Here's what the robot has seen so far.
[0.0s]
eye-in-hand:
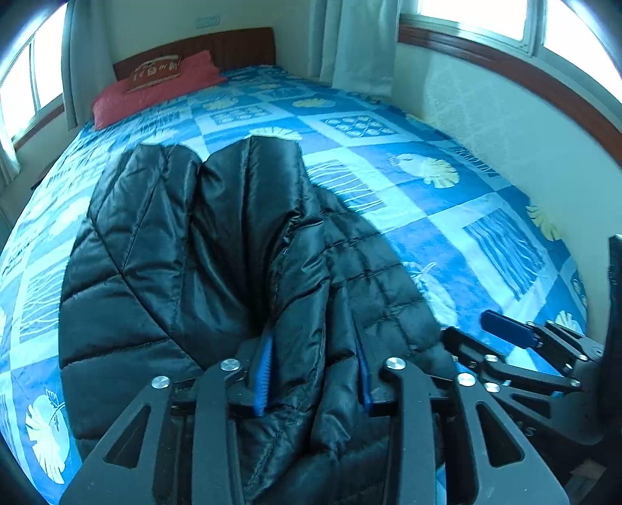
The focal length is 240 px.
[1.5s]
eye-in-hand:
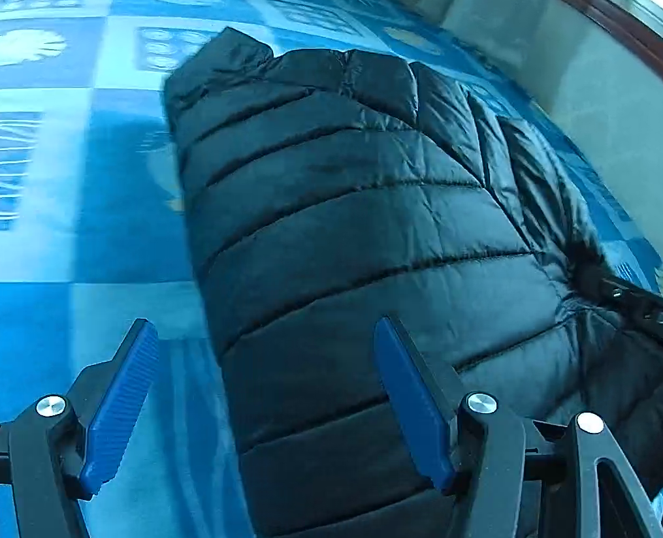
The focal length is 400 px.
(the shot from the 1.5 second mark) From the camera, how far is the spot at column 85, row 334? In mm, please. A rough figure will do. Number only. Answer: 194
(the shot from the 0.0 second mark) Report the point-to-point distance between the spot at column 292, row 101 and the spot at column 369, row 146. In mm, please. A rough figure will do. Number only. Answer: 405
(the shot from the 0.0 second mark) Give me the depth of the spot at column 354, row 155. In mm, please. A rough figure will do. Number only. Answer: 415
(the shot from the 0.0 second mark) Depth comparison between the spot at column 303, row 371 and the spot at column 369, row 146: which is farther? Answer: spot at column 369, row 146
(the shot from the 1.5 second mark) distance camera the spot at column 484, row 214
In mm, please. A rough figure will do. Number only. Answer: 200
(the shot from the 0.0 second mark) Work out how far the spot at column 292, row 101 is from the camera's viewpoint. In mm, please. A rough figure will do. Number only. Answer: 660
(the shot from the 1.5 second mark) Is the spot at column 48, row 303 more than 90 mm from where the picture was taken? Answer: yep
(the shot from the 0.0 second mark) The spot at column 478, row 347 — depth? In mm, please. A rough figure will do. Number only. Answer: 114
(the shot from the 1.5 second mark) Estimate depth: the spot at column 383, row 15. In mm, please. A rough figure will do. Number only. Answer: 821
